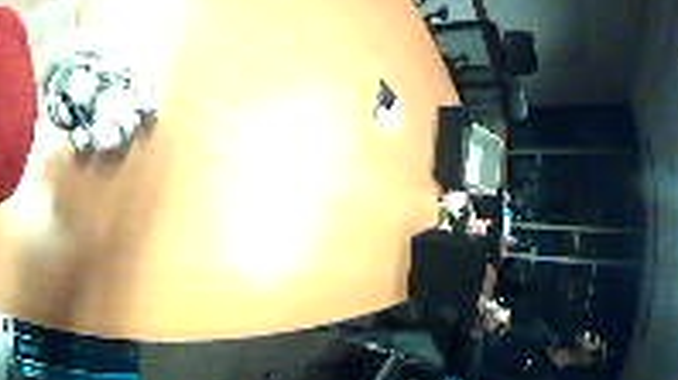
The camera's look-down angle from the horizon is 39°.
